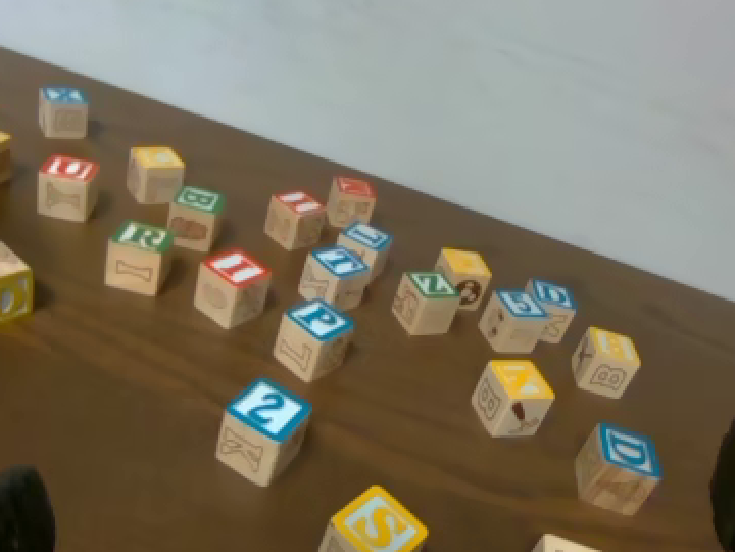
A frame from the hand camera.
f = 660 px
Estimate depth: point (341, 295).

Looks like 41.4 centimetres.

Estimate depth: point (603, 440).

Looks like 34.3 centimetres.

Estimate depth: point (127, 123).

Looks like 57.0 centimetres.

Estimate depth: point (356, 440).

Looks like 33.8 centimetres.

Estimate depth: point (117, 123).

Looks like 56.5 centimetres.

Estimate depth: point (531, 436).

Looks like 37.8 centimetres.

